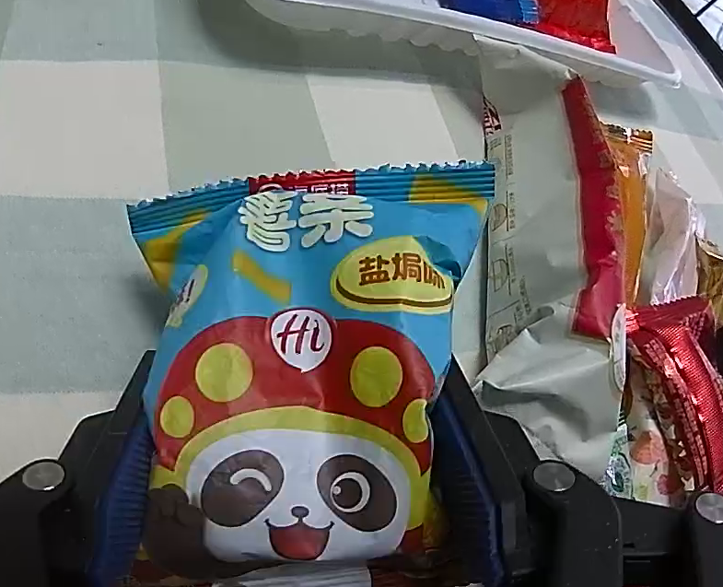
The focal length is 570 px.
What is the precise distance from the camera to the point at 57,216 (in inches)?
5.20

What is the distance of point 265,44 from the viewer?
19.2cm

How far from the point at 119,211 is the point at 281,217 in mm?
59

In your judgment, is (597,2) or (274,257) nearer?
(274,257)

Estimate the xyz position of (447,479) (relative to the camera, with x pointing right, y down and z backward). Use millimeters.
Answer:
(15, 32, -94)

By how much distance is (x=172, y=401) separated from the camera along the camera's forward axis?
0.09 m

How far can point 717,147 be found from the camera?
1.094 ft

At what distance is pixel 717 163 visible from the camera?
321mm

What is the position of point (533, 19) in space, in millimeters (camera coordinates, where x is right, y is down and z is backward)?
(97, -143, -271)

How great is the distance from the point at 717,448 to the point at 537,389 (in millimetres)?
85

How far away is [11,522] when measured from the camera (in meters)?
0.06

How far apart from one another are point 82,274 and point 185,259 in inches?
1.49

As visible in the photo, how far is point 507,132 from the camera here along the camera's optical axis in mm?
207

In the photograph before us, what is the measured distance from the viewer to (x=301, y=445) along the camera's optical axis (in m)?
0.09

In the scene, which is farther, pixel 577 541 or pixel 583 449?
pixel 583 449

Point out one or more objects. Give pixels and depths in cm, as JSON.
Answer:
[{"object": "blue panda snack bag", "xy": [307, 359], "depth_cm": 9.5}]

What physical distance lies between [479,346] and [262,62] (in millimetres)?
122

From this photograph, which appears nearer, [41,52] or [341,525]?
[341,525]
